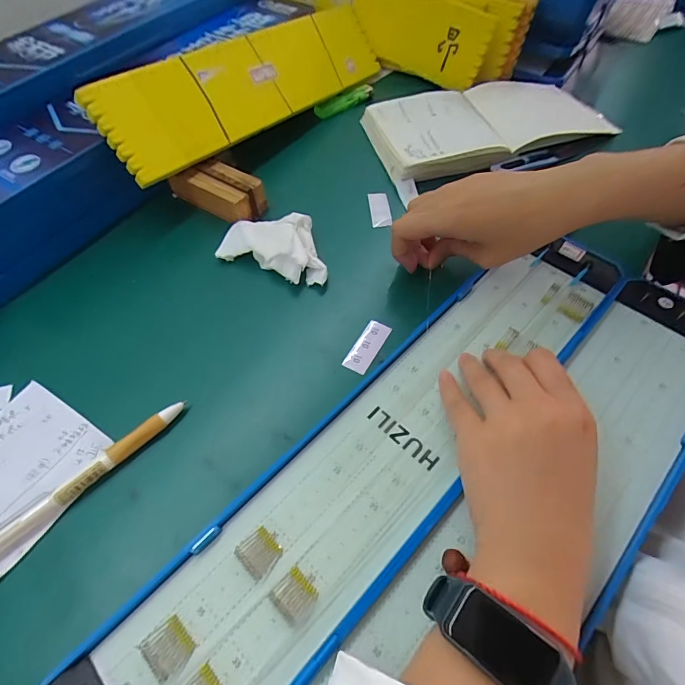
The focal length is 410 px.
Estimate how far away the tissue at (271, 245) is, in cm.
36.0
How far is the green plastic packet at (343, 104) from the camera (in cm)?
48.3
